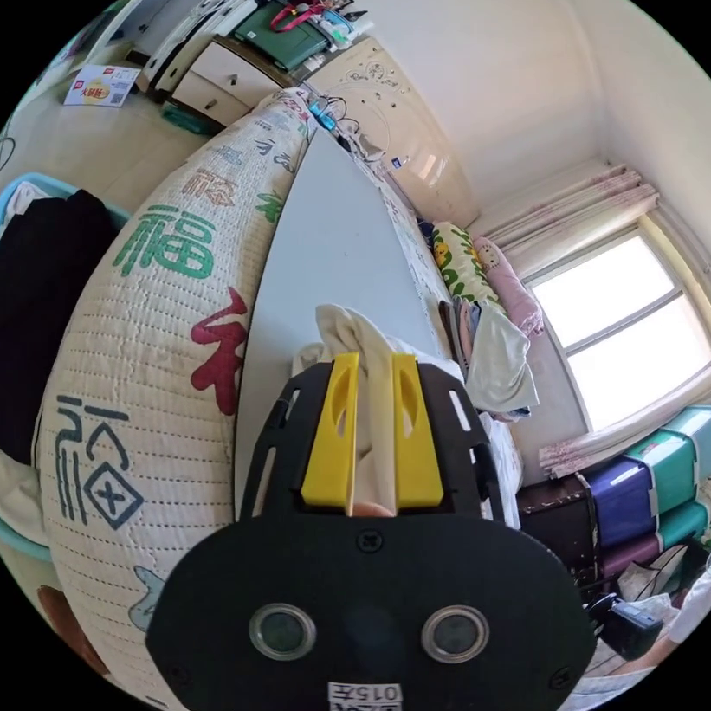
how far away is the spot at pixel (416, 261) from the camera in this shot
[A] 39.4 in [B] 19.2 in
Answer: [A] 39.4 in
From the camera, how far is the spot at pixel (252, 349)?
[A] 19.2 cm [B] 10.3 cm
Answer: [A] 19.2 cm
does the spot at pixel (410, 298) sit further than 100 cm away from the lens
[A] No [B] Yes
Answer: [A] No
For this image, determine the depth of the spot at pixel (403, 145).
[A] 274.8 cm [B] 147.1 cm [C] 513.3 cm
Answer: [B] 147.1 cm
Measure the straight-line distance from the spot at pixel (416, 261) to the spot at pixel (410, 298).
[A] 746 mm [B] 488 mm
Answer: [B] 488 mm
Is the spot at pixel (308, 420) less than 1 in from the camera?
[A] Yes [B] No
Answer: [B] No
